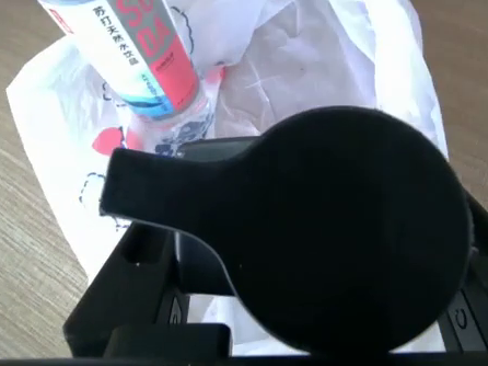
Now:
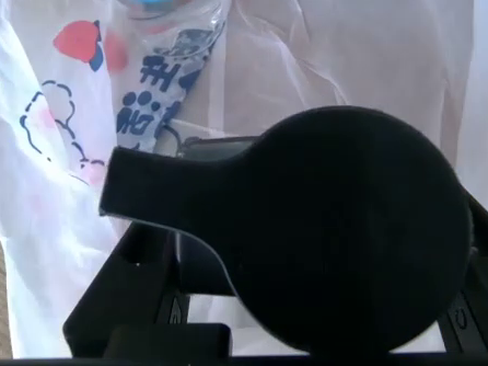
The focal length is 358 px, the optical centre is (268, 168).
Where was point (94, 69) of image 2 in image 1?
hidden
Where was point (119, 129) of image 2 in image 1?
hidden
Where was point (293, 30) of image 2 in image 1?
[263, 116]
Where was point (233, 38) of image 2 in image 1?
[220, 127]
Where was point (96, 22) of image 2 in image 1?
[120, 127]
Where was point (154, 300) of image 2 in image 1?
on the gripper
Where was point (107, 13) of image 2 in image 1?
[129, 122]
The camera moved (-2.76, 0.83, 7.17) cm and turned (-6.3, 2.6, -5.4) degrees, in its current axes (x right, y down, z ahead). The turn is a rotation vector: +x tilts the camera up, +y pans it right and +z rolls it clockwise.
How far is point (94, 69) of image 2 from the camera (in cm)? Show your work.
In image 1: hidden, so can't triangulate
Depth by eye ≈ 19.5 cm
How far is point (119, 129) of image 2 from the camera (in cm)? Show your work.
In image 1: hidden, so can't triangulate
Depth by eye ≈ 20.6 cm
